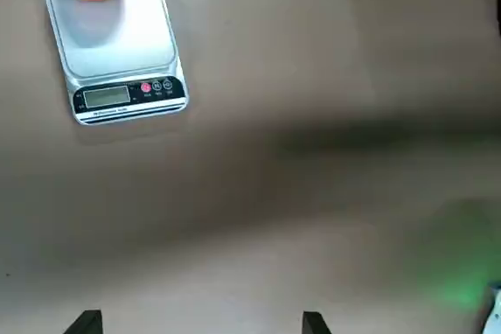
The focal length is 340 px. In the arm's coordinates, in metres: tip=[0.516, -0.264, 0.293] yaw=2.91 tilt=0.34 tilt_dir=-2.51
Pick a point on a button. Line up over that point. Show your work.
Button: at (145, 88)
Spot straight below the gripper: (169, 273)
Error right in the image ≈ -0.037 m
Error up in the image ≈ 0.239 m
Image right, in the arm's axes = (cos(yaw), sin(yaw)) = (cos(2.91), sin(2.91)) = (-0.973, 0.230)
Image up, in the arm's axes = (-sin(yaw), cos(yaw)) = (-0.230, -0.973)
Move = error right × image right + error up × image up = -0.037 × (-0.973, 0.230) + 0.239 × (-0.230, -0.973) = (-0.019, -0.241) m
Goal = tip + move = (0.516, -0.264) + (-0.019, -0.241) = (0.497, -0.505) m
Distance to move = √((-0.019)² + (-0.241)²) = 0.242 m
Lined up to begin with (within 0.02 m)? 0.242 ≥ 0.02, so no
